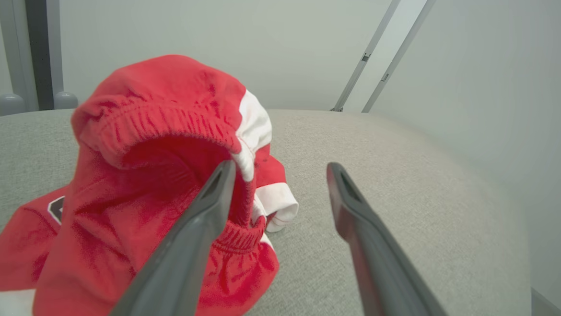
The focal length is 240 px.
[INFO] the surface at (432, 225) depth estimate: 13 in
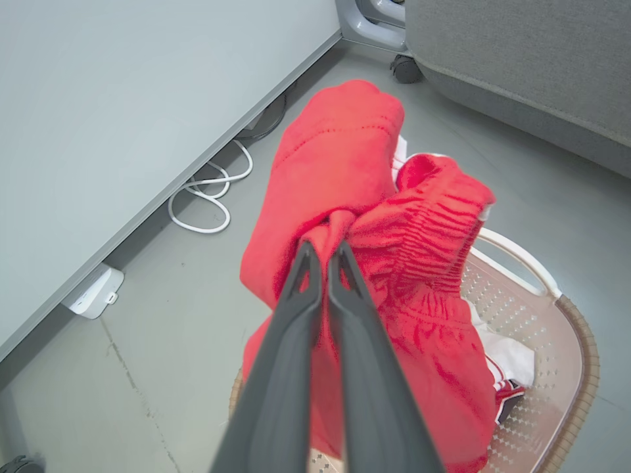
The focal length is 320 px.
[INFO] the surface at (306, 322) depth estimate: 3 in
